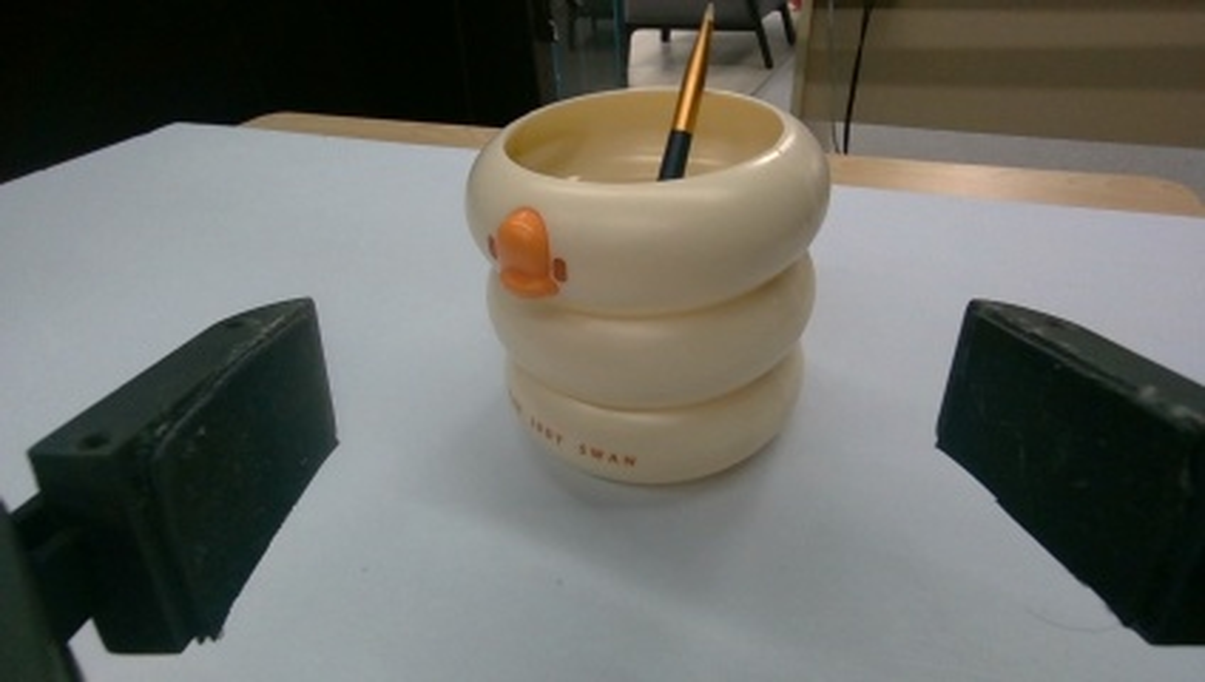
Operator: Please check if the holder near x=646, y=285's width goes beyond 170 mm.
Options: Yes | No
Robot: No
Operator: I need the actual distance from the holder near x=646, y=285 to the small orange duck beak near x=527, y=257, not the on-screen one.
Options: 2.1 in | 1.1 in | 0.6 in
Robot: 1.1 in
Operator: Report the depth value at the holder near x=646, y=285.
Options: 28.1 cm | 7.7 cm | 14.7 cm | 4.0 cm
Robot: 14.7 cm
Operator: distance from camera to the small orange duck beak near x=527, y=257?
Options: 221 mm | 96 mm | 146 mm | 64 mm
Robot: 146 mm
